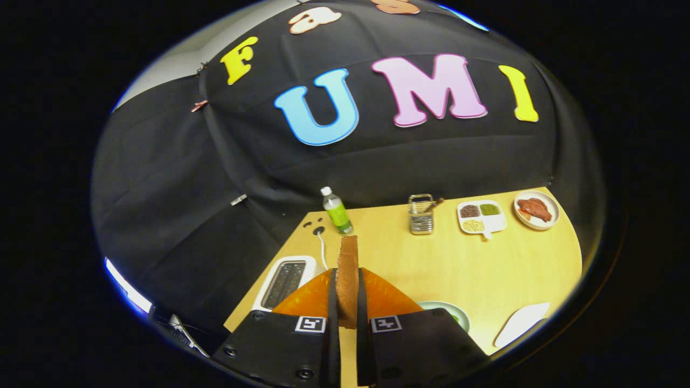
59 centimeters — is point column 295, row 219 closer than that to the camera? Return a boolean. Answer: false
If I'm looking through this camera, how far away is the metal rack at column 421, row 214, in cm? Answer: 50.3 centimeters
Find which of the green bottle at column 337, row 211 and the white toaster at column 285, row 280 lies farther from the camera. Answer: the green bottle
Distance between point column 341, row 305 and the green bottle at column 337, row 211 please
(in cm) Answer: 50.9 centimeters
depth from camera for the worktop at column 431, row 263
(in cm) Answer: 40.6 centimeters
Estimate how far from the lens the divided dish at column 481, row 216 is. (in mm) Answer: 437 millimeters
